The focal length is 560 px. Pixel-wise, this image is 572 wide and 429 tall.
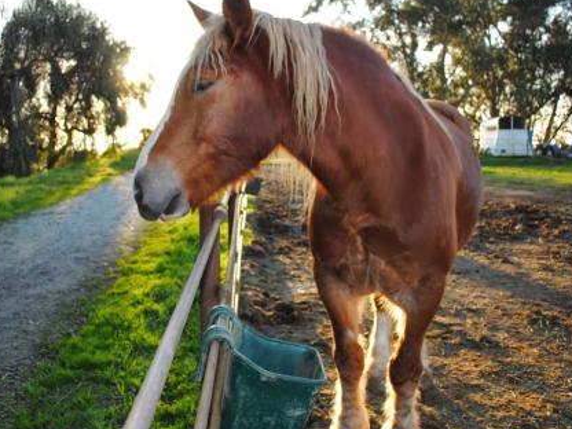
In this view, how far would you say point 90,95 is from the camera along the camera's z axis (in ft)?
79.5

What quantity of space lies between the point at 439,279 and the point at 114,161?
24263 millimetres

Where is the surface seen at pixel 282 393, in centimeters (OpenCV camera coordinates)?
(-2, 69, 216)

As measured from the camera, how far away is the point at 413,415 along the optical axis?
3.08 metres

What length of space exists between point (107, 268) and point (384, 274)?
5.09 meters

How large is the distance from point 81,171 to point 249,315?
57.4ft

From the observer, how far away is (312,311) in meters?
5.35

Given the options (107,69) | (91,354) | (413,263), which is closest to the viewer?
(413,263)

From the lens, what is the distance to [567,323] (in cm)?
525

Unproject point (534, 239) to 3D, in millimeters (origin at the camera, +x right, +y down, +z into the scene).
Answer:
(3849, 396, 9024)

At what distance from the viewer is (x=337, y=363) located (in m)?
3.14

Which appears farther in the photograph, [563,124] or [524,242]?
[563,124]

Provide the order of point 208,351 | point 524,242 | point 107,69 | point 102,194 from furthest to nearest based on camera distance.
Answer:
point 107,69, point 102,194, point 524,242, point 208,351

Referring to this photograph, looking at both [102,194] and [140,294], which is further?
[102,194]

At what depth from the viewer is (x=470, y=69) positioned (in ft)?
120

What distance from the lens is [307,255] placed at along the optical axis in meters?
7.69

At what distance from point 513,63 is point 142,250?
34.0 metres

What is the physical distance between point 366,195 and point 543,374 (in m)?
2.52

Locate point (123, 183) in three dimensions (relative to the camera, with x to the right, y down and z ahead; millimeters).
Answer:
(-5086, -965, 17036)

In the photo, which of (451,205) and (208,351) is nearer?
(208,351)

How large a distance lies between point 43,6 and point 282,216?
1751 centimetres

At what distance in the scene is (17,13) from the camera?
21856 mm

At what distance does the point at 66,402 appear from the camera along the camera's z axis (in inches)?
138
